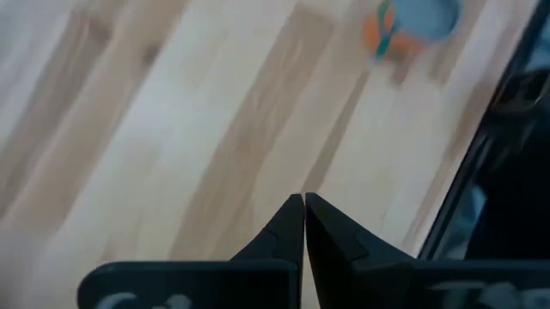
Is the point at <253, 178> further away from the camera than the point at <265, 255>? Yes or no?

yes

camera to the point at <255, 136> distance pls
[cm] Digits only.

27.1

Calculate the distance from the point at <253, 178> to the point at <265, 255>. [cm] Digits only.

21.0

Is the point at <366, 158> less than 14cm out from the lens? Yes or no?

no

